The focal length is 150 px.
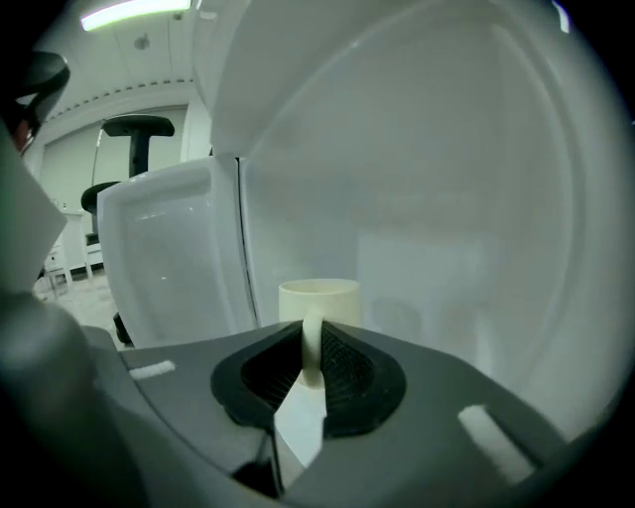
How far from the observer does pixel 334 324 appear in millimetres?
98

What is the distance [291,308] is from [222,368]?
72 millimetres

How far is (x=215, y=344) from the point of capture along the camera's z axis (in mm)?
62

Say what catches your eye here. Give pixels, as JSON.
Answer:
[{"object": "cream cup", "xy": [319, 295]}]

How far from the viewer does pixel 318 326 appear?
99 mm

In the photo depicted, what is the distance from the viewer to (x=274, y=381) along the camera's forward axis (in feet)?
0.22

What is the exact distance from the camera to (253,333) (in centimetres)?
8.1

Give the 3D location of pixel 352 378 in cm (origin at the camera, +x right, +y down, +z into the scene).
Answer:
(1.9, 7.0, 6.4)

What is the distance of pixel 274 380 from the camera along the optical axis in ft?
0.22

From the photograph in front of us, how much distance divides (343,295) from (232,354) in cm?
8.4

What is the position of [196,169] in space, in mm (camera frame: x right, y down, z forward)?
(-185, -123, 177)

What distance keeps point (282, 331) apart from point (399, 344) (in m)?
0.07

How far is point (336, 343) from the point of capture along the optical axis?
0.266 ft

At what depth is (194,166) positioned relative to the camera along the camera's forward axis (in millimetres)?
173
